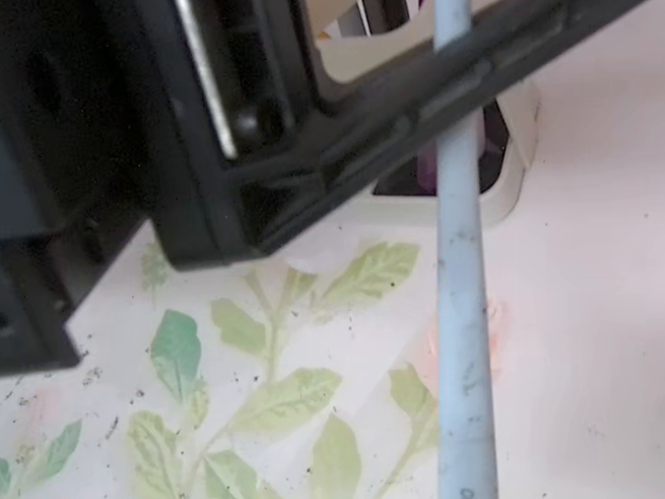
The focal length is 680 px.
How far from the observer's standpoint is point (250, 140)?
0.108 metres

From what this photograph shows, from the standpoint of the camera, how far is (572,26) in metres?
0.106

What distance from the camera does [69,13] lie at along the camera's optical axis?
9.5 centimetres

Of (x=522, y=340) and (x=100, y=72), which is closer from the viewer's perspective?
(x=100, y=72)

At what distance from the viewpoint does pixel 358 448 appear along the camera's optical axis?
0.304 m

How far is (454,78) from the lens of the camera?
111 mm

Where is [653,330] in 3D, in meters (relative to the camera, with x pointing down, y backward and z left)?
(0.031, -0.261, -0.133)

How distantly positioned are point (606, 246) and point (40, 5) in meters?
0.253

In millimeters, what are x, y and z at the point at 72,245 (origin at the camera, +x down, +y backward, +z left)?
(0, -99, 33)

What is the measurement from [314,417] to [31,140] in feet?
0.829

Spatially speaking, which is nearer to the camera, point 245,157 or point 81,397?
point 245,157

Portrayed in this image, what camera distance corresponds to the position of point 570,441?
258 millimetres

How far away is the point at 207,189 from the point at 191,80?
1.5cm

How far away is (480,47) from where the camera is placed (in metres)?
0.109

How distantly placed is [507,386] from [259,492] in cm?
12.5

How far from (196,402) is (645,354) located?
0.223 metres

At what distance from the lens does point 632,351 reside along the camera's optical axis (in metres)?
0.262

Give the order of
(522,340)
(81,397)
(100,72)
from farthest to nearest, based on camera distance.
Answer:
(81,397) > (522,340) > (100,72)

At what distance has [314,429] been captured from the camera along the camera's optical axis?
32.1cm

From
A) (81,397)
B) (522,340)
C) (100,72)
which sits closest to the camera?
(100,72)

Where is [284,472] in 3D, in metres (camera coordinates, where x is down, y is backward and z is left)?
(0.098, -0.318, 0.020)

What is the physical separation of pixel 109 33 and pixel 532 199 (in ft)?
0.822
